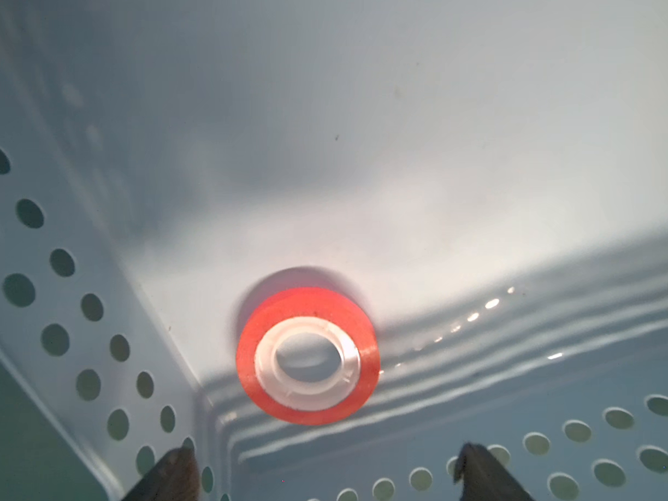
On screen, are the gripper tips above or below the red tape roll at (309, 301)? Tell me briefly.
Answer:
In the image, the gripper tips are below the red tape roll at (309, 301).
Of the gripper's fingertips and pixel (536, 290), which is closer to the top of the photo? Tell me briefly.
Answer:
Pixel (536, 290) is nearer the top of the photo than the gripper's fingertips.
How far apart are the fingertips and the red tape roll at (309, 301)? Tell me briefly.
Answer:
46 mm, roughly.
